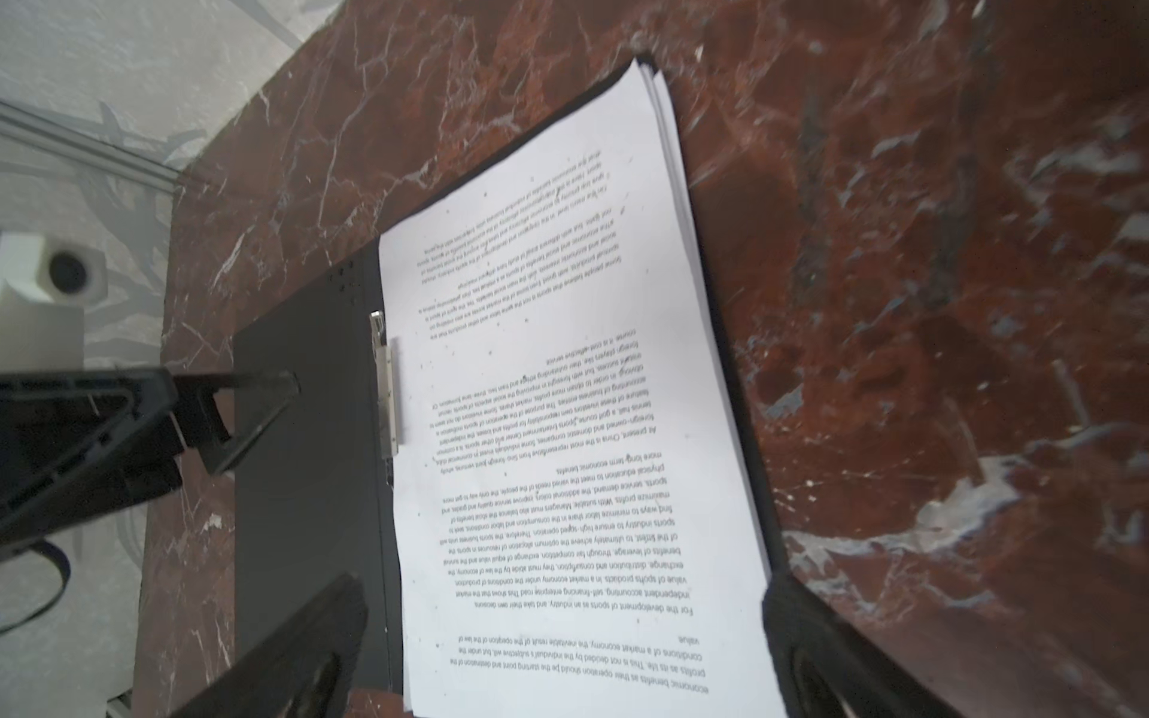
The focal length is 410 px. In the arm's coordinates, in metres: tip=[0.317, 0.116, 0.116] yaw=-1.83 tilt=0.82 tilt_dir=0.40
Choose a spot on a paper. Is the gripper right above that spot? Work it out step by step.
Paper: pixel (584, 559)
Going straight down, the gripper lands at: (680, 514)
Error right in the image ~ -0.049 m
Error up in the image ~ -0.025 m
Image right, in the arm's axes = (cos(yaw), sin(yaw)) = (cos(-1.83), sin(-1.83)) = (-0.256, -0.967)
Image up, in the arm's axes = (-sin(yaw), cos(yaw)) = (0.967, -0.256)
Move = error right * image right + error up * image up = -0.049 * (-0.256, -0.967) + (-0.025) * (0.967, -0.256) = (-0.012, 0.054) m
New position = tip + move = (0.317, 0.116) + (-0.012, 0.054) = (0.305, 0.170) m
Distance to move = sqrt((-0.012)**2 + 0.054**2) = 0.055 m
Lined up (within 0.02 m)? 0.055 >= 0.02, so no
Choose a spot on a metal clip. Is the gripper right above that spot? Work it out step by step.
Metal clip: pixel (385, 370)
Going straight down, the gripper lands at: (680, 514)
Error right in the image ~ -0.213 m
Error up in the image ~ 0.075 m
Image right, in the arm's axes = (cos(yaw), sin(yaw)) = (cos(-1.83), sin(-1.83)) = (-0.256, -0.967)
Image up, in the arm's axes = (-sin(yaw), cos(yaw)) = (0.967, -0.256)
Move = error right * image right + error up * image up = -0.213 * (-0.256, -0.967) + 0.075 * (0.967, -0.256) = (0.127, 0.187) m
New position = tip + move = (0.317, 0.116) + (0.127, 0.187) = (0.444, 0.303) m
Distance to move = sqrt(0.127**2 + 0.187**2) = 0.226 m
Lined up (within 0.02 m)? 0.226 >= 0.02, so no
